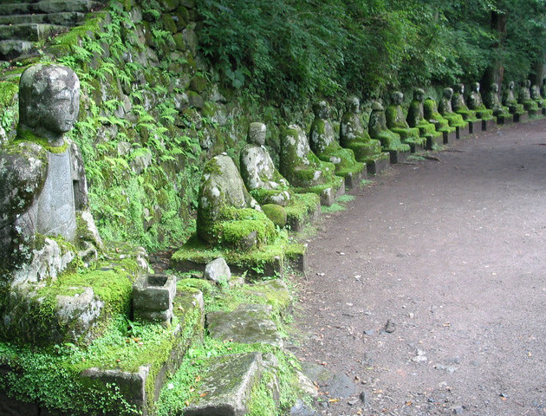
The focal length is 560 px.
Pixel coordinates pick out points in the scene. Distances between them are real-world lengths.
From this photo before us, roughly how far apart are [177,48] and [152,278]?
5.63 meters

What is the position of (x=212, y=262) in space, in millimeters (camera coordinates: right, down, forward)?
(-576, 516, 5317)

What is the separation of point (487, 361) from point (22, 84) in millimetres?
3847

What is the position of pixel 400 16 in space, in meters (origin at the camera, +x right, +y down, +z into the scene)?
(2.74, -4.11, 12.06)

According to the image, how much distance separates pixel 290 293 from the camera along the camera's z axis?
5.78m

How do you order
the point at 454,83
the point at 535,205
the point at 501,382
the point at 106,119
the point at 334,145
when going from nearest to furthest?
the point at 501,382
the point at 106,119
the point at 535,205
the point at 334,145
the point at 454,83

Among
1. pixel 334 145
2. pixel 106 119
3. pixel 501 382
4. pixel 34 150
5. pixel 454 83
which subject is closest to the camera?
pixel 34 150

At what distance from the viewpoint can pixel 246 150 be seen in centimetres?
758

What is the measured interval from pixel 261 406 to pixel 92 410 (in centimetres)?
98

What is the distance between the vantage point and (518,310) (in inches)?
207

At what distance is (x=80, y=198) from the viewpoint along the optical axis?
3826mm

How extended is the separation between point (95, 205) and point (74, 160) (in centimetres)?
202

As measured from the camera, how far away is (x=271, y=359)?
3918mm

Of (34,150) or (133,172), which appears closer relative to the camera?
(34,150)

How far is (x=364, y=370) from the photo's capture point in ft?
14.3

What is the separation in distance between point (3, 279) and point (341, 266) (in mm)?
4266

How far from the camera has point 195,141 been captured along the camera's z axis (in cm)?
819

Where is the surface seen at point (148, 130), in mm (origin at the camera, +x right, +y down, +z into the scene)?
(-1635, -1020, 7245)

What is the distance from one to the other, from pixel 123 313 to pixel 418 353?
8.08 feet

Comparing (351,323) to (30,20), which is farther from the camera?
(30,20)

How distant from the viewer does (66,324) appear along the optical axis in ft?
9.71

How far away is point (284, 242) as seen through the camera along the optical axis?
20.7 feet

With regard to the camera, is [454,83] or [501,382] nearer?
[501,382]
